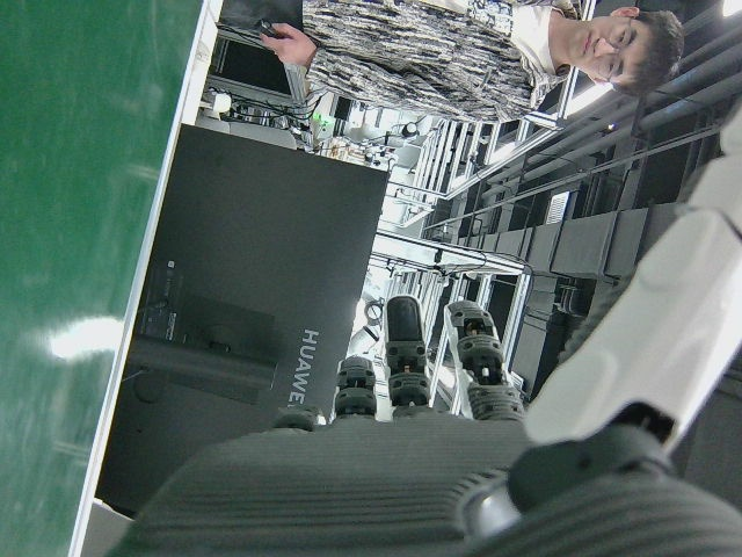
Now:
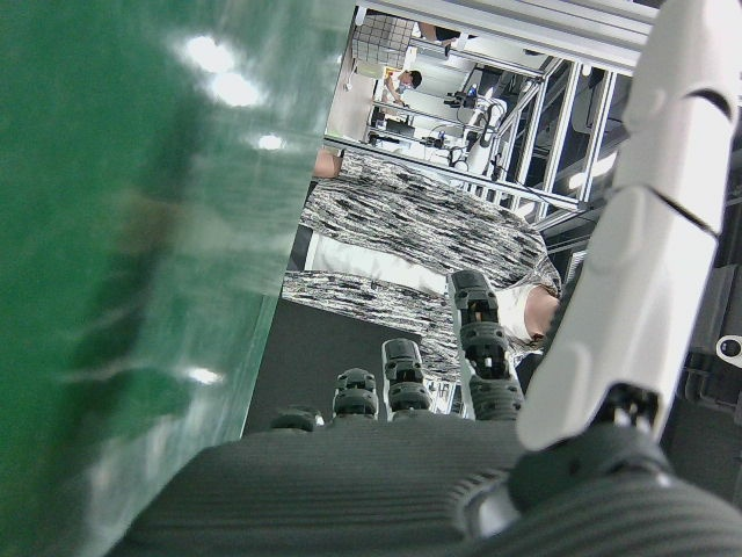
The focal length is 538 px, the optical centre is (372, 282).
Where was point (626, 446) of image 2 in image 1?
on the gripper
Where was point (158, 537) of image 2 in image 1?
on the gripper
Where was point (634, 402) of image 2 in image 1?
on the gripper
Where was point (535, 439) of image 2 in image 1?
on the gripper
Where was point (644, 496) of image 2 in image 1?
on the gripper
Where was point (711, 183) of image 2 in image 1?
out of view
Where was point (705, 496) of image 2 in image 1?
on the gripper
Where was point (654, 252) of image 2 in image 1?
moved
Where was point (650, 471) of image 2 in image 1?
on the gripper
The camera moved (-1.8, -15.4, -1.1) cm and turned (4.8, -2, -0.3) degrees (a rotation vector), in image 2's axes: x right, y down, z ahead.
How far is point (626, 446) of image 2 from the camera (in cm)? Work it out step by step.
In image 1: it moves with the camera, so can't triangulate
Estimated depth ≈ 6.3 cm
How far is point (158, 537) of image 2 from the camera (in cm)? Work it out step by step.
In image 1: it moves with the camera, so can't triangulate
Estimated depth ≈ 7.7 cm
